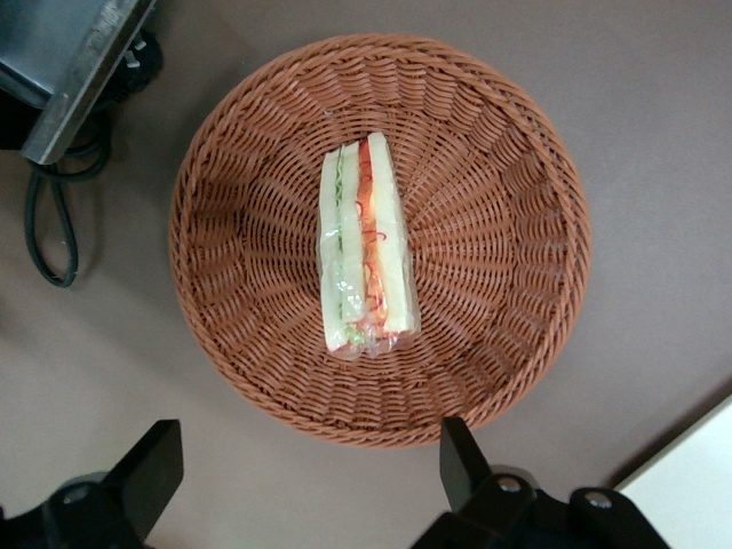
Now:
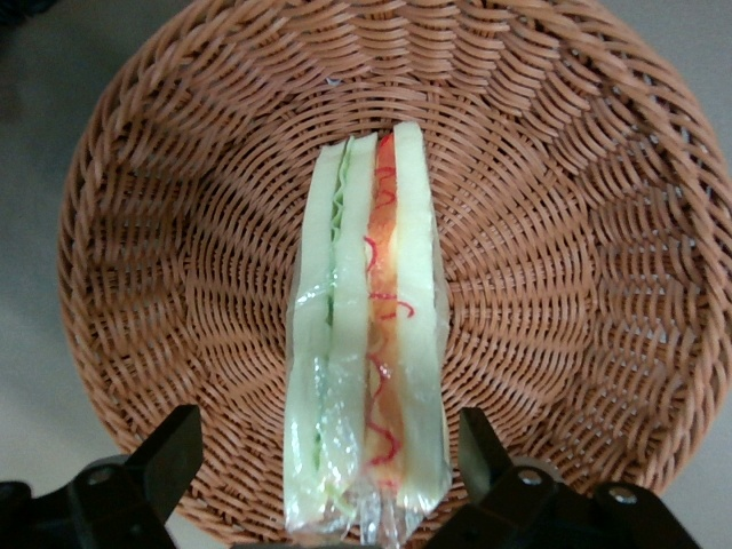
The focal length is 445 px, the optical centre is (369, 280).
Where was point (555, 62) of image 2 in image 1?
[456, 88]
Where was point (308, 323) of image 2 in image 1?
[328, 248]
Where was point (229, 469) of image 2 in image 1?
[285, 378]
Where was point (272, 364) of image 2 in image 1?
[307, 303]
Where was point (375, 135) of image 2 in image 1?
[357, 143]
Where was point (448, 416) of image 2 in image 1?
[429, 325]
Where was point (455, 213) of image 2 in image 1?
[414, 185]
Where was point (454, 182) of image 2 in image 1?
[411, 166]
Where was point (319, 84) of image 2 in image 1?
[320, 114]
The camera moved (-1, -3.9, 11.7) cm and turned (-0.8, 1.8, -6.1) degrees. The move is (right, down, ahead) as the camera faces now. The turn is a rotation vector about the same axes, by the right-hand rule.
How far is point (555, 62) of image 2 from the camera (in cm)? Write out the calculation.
Match in image 1: (456, 88)
Lens distortion: small
Without the rotation = (456, 88) rotated by (0.8, -1.8, 6.1) degrees = (462, 91)
Parallax in x = 462 - 555 = -93 px
Pixels from centre = 462 - 369 = 93 px
Depth = (focal length * move right - pixels from centre * move ahead) / parallax = (445 * (-1) - 93 * 11.7) / (-93) = (-445 - 1088.1) / (-93) = -1533.1 / (-93) = 16.5 cm
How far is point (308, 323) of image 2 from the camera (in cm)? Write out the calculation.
Match in image 1: (328, 248)
Lens distortion: small
Without the rotation = (328, 248) rotated by (0.8, -1.8, 6.1) degrees = (318, 237)
Parallax in y = 237 - 323 = -86 px
Pixels from centre = 237 - 280 = -43 px
Depth = (focal length * move down - pixels from centre * move ahead) / parallax = (445 * (-3.9) - (-43) * 11.7) / (-86) = (-1735.5 - (-503.1)) / (-86) = -1232.4 / (-86) = 14.3 cm
